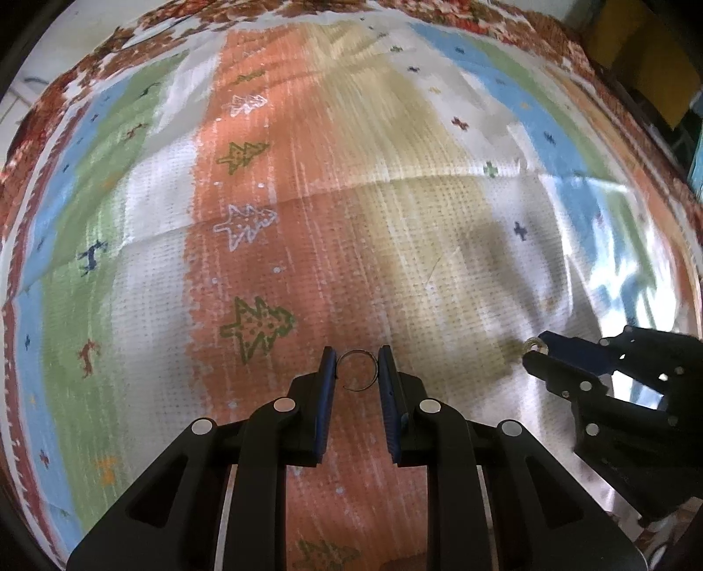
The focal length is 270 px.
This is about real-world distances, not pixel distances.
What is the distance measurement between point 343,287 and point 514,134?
23.6cm

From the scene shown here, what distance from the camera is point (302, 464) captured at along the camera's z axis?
6.3 cm

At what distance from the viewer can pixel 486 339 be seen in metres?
0.146

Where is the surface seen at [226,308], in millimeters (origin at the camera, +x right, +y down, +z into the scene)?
(-72, 10, 139)

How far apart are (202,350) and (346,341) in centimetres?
8.1

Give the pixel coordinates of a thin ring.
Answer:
[356, 371]

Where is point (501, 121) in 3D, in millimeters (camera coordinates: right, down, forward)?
(150, -173, 209)

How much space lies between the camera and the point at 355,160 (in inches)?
6.92

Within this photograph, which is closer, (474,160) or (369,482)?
(369,482)

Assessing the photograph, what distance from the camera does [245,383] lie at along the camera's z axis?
0.418 ft

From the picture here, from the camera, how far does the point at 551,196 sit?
0.612ft

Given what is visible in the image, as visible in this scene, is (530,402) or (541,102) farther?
(541,102)

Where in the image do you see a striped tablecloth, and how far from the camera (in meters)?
(395,219), 0.164 meters

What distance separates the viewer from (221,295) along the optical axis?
0.461 ft

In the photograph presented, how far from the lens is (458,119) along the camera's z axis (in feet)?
0.660

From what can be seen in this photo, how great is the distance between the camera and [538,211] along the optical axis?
0.179 m

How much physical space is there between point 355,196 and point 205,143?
138 millimetres

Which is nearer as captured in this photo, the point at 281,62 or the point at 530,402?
the point at 530,402

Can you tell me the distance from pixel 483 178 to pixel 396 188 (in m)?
0.075
